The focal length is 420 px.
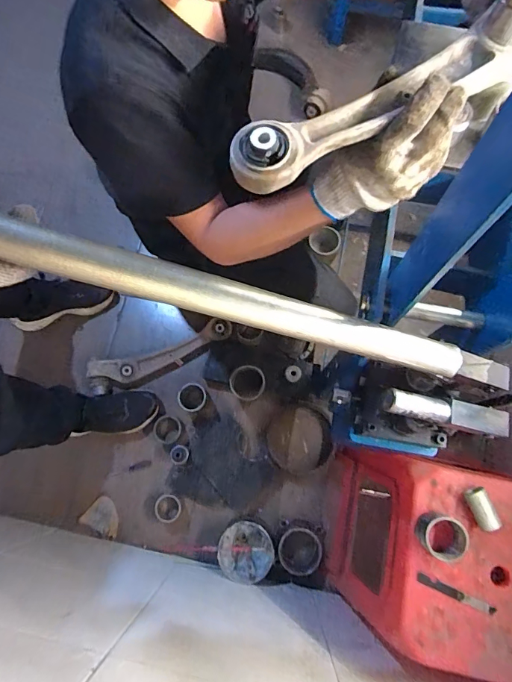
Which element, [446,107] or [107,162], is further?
[107,162]

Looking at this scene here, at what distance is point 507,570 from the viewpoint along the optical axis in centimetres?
59.9

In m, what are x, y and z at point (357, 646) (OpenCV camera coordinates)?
(0.179, 0.536, 0.731)

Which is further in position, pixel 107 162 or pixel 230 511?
pixel 230 511

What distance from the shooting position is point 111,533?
0.96 m

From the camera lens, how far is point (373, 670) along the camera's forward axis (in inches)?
25.89

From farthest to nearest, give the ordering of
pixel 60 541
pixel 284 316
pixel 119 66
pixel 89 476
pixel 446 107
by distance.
pixel 89 476 → pixel 60 541 → pixel 119 66 → pixel 446 107 → pixel 284 316

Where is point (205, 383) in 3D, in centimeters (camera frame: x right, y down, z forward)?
(-13.0, 10.8, 107.2)

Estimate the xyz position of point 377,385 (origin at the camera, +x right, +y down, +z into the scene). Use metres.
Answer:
(0.156, 0.057, 0.535)

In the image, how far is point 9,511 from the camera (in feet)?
3.25

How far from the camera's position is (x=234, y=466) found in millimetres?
1012

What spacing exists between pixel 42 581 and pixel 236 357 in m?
0.61

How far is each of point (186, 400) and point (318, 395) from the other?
1.061ft

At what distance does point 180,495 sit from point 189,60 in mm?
857

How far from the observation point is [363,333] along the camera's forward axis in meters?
0.37

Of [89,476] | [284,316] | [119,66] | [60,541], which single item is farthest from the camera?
[89,476]

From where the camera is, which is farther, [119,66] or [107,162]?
[107,162]

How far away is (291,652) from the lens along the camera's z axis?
0.66 metres

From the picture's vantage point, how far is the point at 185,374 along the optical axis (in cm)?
106.2

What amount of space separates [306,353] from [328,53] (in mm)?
1010

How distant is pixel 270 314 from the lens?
0.35 m

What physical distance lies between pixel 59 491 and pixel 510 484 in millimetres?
957

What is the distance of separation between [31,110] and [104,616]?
1.63 meters
